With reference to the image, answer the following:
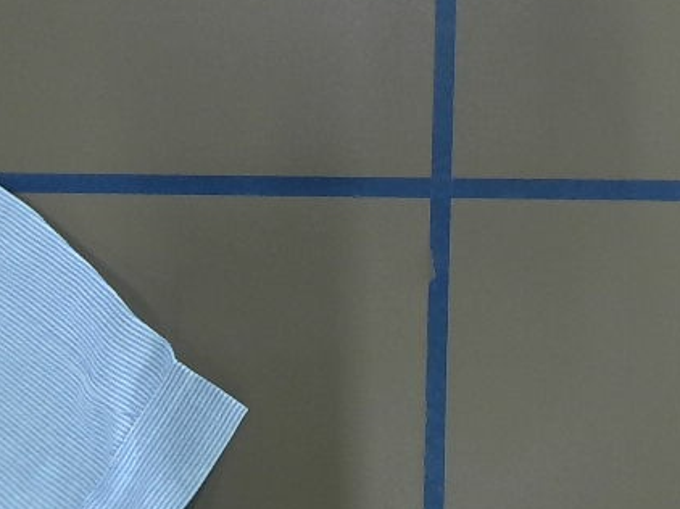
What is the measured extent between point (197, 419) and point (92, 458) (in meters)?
0.056

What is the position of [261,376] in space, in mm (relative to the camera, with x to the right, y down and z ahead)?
(-38, 60, 369)

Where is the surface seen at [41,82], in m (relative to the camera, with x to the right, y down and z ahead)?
(-0.151, -0.087, 0.388)

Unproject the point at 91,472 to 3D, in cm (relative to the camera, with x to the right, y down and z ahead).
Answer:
(-12.2, 10.8, 37.2)

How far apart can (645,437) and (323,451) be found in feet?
0.507

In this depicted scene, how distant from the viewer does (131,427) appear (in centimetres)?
37.1

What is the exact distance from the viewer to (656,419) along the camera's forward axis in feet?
1.133

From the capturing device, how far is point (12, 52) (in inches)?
15.36

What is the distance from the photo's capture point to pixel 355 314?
36.4 centimetres

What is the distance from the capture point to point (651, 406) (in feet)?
1.134

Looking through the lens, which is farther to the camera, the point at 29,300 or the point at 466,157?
the point at 29,300

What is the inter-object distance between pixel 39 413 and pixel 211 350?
9.2 cm

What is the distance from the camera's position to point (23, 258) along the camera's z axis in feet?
1.260

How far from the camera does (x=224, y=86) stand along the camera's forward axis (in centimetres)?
37.6

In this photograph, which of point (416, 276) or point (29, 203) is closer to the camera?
point (416, 276)

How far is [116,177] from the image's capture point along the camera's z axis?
0.381m

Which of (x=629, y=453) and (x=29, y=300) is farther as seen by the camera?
(x=29, y=300)

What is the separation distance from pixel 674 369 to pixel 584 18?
0.572ft

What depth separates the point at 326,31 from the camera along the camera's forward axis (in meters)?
0.371

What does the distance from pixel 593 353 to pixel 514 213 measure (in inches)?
3.04

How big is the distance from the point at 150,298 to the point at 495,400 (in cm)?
17.7
